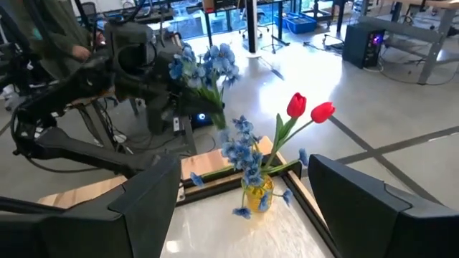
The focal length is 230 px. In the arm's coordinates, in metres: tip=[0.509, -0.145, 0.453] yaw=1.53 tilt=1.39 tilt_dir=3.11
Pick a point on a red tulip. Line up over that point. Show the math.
Red tulip: at (323, 112)
Where the gripper would land: below the image
Error right in the image ≈ 0.156 m
Error up in the image ≈ 0.311 m
Image right, in the arm's axes = (cos(yaw), sin(yaw)) = (cos(1.53), sin(1.53)) = (0.041, 0.999)
Image up, in the arm's axes = (-sin(yaw), cos(yaw)) = (-0.999, 0.041)
Move = error right × image right + error up × image up = 0.156 × (0.041, 0.999) + 0.311 × (-0.999, 0.041) = (-0.304, 0.169) m
Goal = tip + move = (0.509, -0.145) + (-0.304, 0.169) = (0.205, 0.024) m
Distance to move = √((-0.304)² + 0.169²) = 0.348 m
Lined up before the move (within 0.02 m)? 0.348 ≥ 0.02, so no
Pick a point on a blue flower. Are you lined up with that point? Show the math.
Blue flower: at (196, 179)
Where the gripper would land: below the image
Error right in the image ≈ -0.110 m
Error up in the image ≈ 0.304 m
Image right, in the arm's axes = (cos(yaw), sin(yaw)) = (cos(1.53), sin(1.53)) = (0.041, 0.999)
Image up, in the arm's axes = (-sin(yaw), cos(yaw)) = (-0.999, 0.041)
Move = error right × image right + error up × image up = -0.110 × (0.041, 0.999) + 0.304 × (-0.999, 0.041) = (-0.308, -0.097) m
Goal = tip + move = (0.509, -0.145) + (-0.308, -0.097) = (0.201, -0.242) m
Distance to move = √((-0.308)² + (-0.097)²) = 0.323 m
Lined up (within 0.02 m)? 0.323 ≥ 0.02, so no
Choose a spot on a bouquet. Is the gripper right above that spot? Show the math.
Bouquet: at (199, 72)
Where the gripper would land: below the image
Error right in the image ≈ -0.062 m
Error up in the image ≈ 0.283 m
Image right, in the arm's axes = (cos(yaw), sin(yaw)) = (cos(1.53), sin(1.53)) = (0.041, 0.999)
Image up, in the arm's axes = (-sin(yaw), cos(yaw)) = (-0.999, 0.041)
Move = error right × image right + error up × image up = -0.062 × (0.041, 0.999) + 0.283 × (-0.999, 0.041) = (-0.285, -0.050) m
Goal = tip + move = (0.509, -0.145) + (-0.285, -0.050) = (0.224, -0.195) m
Distance to move = √((-0.285)² + (-0.050)²) = 0.289 m
Lined up (within 0.02 m)? 0.289 ≥ 0.02, so no
